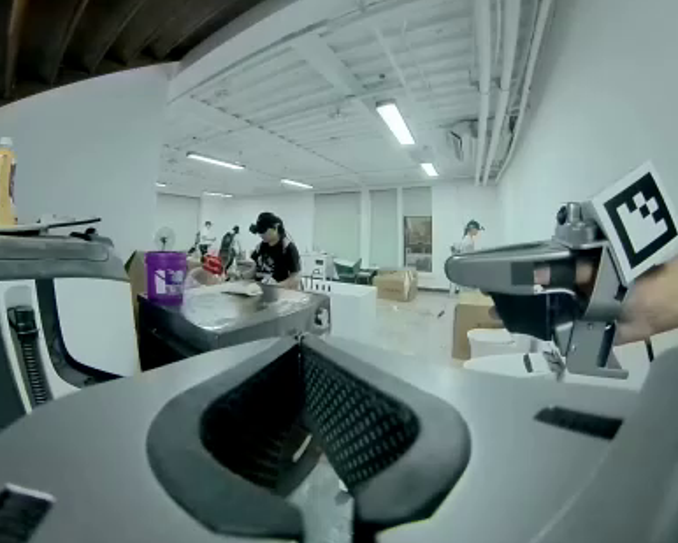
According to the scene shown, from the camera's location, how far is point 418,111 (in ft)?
9.358

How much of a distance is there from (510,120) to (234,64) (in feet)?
10.113

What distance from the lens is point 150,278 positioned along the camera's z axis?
2.700 ft

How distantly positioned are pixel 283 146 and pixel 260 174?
0.930 m

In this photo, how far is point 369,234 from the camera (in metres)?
5.356

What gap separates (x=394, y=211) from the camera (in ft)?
16.973

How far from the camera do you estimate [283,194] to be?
17.252 ft

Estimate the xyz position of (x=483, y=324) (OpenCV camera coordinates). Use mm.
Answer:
(1572, 611, 2845)

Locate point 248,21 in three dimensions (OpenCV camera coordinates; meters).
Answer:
(-0.508, -1.492, 1.090)

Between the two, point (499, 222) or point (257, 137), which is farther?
point (499, 222)

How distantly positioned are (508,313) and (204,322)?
71.3 centimetres

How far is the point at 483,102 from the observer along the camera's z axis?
1907 millimetres

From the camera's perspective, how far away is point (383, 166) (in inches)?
197.02

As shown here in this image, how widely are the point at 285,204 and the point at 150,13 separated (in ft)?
14.925

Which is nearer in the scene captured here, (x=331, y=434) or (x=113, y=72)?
(x=331, y=434)

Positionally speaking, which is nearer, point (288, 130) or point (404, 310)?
point (288, 130)

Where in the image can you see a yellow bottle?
(4, 181)

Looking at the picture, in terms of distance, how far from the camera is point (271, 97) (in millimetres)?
2383
